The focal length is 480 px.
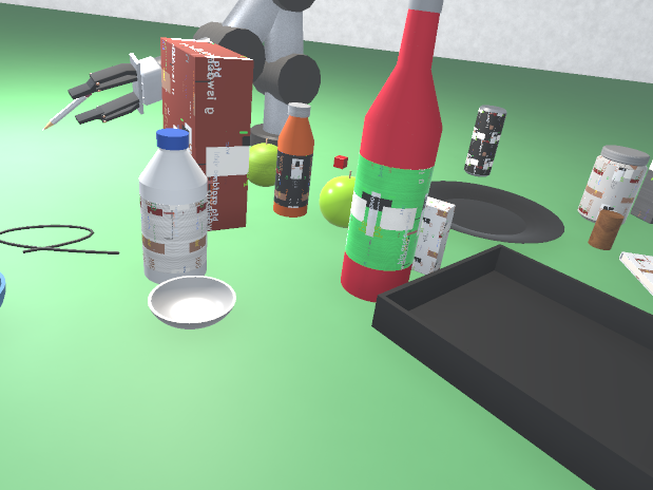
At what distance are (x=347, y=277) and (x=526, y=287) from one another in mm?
225

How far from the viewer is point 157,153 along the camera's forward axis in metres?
0.464

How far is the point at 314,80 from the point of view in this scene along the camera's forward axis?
0.918 m

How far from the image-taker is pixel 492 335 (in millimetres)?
487

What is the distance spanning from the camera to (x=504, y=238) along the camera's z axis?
0.685 m

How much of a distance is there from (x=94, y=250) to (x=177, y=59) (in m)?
0.247

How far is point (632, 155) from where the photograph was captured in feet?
2.481

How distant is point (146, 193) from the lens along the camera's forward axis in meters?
0.464

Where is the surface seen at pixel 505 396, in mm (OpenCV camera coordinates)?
(140, 118, 380)

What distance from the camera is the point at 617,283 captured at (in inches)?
24.69

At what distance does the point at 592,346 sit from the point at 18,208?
68.9cm

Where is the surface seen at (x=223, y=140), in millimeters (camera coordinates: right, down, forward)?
(-124, -124, 577)

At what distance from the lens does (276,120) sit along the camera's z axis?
939mm

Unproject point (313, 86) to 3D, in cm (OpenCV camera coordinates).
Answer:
(-2.5, -30.4, 92.2)

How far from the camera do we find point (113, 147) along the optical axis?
0.876 m
